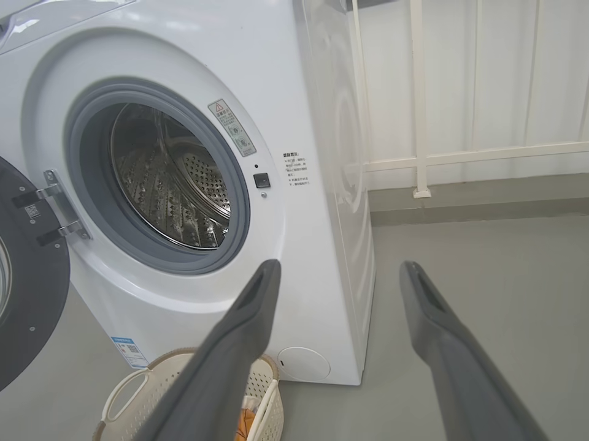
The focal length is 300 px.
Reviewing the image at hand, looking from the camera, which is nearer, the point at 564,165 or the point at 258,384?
the point at 258,384

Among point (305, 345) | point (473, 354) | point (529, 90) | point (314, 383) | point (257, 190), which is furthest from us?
point (529, 90)

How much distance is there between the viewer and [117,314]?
701 mm

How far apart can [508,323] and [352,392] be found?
41.8 centimetres

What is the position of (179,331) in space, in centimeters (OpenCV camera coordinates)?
(-24.8, 23.9, 66.5)

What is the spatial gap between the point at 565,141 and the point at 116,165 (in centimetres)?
145.3

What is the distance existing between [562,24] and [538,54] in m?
0.109

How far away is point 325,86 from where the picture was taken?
44.5 centimetres

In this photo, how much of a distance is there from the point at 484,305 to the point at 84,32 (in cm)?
95.7

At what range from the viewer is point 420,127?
1169 millimetres

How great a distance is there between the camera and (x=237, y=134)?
1.479 ft

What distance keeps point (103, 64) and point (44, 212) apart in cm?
29.3

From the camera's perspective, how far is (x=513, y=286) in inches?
30.03

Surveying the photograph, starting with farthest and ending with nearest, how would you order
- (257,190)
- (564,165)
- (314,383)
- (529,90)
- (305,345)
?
(564,165)
(529,90)
(314,383)
(305,345)
(257,190)

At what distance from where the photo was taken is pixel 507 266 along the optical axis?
84.5cm

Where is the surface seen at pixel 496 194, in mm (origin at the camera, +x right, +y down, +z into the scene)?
(817, -110, 1148)

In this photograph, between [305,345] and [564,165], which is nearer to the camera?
[305,345]

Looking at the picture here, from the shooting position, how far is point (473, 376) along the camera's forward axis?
0.190ft

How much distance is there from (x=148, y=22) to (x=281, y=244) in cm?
33.5

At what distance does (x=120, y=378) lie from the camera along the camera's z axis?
2.666 feet

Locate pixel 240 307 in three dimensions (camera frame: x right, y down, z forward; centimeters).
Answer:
(-1.6, 2.5, 8.9)

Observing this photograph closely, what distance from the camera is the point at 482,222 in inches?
44.02
